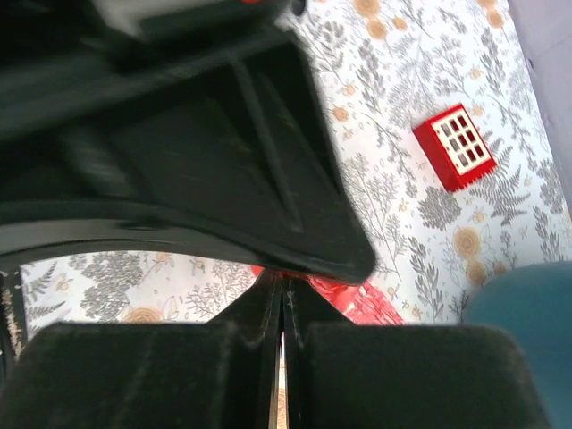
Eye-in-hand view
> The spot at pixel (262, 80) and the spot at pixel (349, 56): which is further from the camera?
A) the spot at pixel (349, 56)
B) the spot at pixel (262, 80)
A
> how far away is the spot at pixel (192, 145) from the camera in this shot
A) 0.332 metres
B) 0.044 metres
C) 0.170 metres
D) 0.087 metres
D
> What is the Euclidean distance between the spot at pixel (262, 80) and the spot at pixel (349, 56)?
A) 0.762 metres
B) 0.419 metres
B
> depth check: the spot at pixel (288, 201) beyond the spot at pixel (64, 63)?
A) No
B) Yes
B
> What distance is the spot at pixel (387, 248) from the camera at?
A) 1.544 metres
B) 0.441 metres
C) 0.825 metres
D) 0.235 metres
B
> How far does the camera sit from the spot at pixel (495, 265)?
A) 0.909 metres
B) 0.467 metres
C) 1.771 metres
B
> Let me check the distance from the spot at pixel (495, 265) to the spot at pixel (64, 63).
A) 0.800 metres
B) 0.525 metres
B
